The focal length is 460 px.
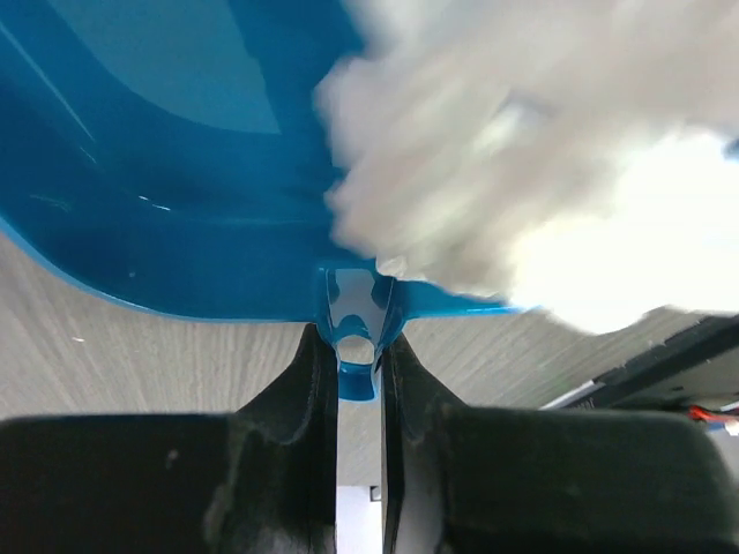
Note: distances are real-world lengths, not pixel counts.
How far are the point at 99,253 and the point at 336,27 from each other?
64 mm

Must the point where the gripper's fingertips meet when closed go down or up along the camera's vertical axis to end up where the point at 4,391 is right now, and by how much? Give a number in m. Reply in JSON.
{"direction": "down", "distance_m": 0.028}

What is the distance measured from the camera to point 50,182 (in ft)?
0.274

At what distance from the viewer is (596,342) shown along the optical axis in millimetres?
180

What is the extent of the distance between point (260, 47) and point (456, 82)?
0.038m

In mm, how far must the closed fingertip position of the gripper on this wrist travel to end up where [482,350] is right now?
56

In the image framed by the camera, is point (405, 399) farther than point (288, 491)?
Yes

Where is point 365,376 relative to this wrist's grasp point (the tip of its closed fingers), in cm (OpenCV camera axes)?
(0.2, 1.4, 0.1)

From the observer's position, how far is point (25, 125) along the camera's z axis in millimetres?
78

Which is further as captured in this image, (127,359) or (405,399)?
(127,359)

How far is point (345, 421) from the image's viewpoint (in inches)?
9.72

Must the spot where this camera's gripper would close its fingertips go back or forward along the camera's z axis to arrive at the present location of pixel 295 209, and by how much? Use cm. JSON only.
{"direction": "back", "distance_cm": 3.6}

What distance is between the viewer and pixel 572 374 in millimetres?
209

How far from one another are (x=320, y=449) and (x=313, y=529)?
1.2 cm

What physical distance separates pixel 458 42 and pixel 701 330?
0.179 m

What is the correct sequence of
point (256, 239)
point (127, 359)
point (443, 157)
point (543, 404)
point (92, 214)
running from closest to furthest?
point (443, 157) < point (92, 214) < point (256, 239) < point (127, 359) < point (543, 404)

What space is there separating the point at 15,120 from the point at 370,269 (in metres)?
0.077

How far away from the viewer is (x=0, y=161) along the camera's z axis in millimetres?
74

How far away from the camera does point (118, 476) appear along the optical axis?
0.101 ft

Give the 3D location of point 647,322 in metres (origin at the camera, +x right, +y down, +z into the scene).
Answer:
(0.103, 0.016, 0.167)

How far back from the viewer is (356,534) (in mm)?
450

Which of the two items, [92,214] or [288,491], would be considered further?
[92,214]

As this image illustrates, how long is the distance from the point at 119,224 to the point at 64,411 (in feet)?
0.510

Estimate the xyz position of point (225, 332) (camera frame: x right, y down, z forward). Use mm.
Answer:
(-49, 18, 153)

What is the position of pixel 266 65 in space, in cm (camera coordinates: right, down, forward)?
(-1.9, -4.0, 8.3)

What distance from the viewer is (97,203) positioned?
0.311ft

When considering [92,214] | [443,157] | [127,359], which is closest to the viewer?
[443,157]
